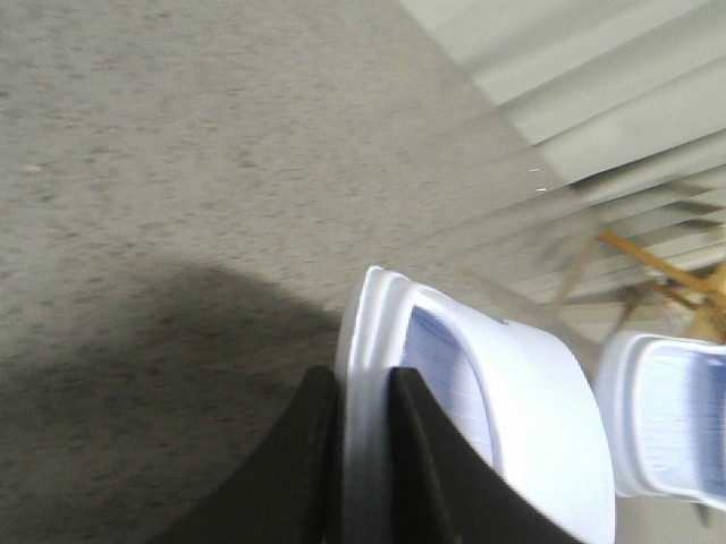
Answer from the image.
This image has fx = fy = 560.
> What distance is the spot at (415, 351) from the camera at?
15.5 centimeters
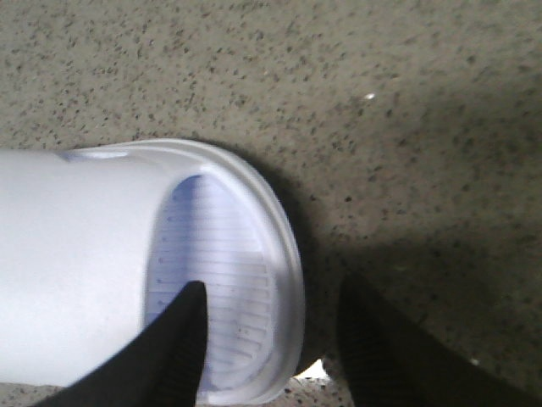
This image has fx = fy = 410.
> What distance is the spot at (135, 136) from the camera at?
20.0 centimeters
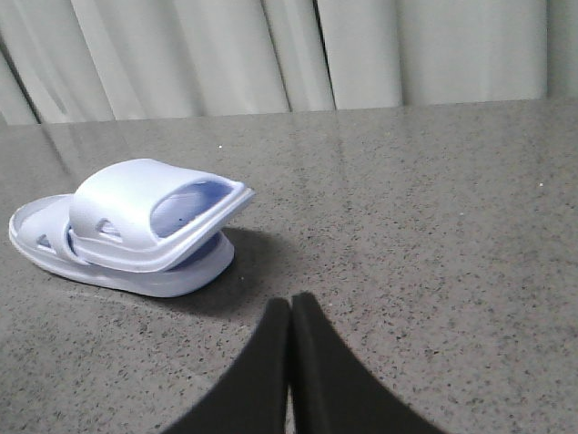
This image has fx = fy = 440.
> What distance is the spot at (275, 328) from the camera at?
9.5 centimeters
